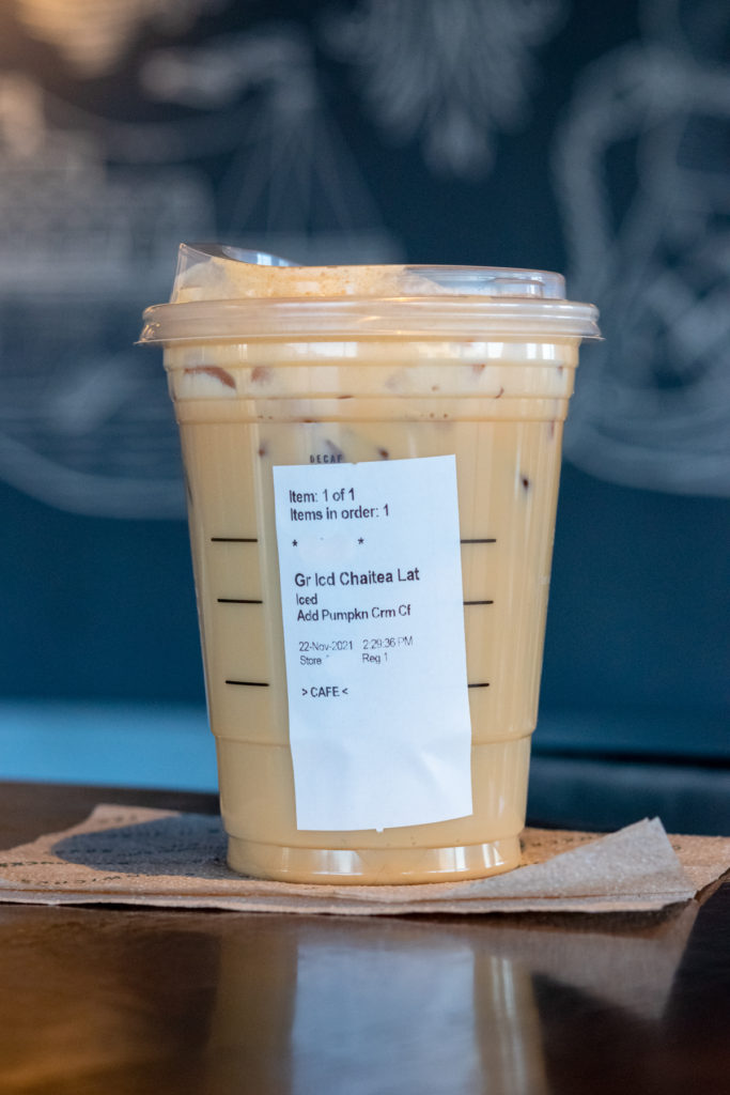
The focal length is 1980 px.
In this image, the depth of the surface at 418,423 is roughly 425mm.
distance from the beige creamy beverage at 370,550 to the white receipt label at 375,643 is roughly 20mm
Along the camera's viewing axis, the beige creamy beverage at 370,550 is 425mm out.
The clear plastic lid at 357,301 lies at roughly 420mm from the camera.
Relative to the camera, the white receipt label at 375,643 sits at a depth of 426mm.
The estimated depth of the surface at 441,762 from the camera is 431mm.
From the viewpoint of this photo, the surface at 516,890 is 419mm away.
